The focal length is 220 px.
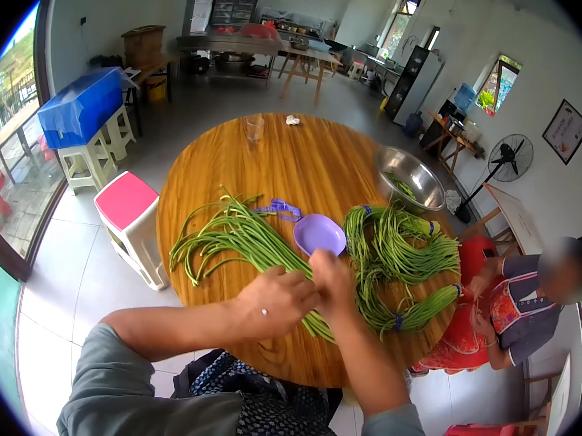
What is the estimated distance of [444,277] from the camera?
0.624 metres

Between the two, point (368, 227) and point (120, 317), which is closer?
point (120, 317)

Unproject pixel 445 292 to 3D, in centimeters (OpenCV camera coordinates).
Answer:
(45.9, 22.1, 52.3)

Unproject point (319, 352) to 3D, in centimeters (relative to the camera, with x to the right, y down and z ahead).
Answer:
(5.8, 28.2, 40.4)

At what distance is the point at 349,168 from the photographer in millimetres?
829

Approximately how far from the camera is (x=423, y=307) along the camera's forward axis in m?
0.484

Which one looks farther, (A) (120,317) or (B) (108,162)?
(B) (108,162)

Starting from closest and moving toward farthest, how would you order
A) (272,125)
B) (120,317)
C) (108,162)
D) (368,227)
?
(120,317)
(368,227)
(272,125)
(108,162)

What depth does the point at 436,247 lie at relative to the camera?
646 mm

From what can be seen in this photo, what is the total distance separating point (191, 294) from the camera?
42.1 centimetres

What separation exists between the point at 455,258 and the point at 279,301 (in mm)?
746

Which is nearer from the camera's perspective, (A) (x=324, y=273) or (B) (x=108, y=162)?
(A) (x=324, y=273)

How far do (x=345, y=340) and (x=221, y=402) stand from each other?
0.700ft

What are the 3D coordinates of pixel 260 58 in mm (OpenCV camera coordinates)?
(-543, -2676, 3043)

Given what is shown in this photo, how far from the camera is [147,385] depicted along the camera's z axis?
184 millimetres

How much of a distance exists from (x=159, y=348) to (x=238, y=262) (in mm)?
289

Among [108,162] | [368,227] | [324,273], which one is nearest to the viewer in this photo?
[324,273]

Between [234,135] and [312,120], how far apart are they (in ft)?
1.369

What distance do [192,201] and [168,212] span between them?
75 millimetres

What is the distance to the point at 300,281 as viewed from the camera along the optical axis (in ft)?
0.959

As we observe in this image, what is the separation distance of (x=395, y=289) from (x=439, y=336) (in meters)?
0.213

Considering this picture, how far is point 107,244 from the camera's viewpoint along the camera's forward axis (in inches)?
41.23

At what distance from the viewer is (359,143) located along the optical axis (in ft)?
3.327
